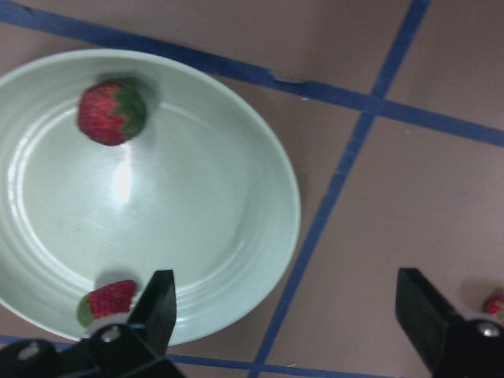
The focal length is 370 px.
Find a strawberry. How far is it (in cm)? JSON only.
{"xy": [113, 112], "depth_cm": 17.6}
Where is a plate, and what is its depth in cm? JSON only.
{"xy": [194, 198], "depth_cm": 21.8}
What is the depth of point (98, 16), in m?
0.175
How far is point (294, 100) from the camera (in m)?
0.196
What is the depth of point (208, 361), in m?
0.303
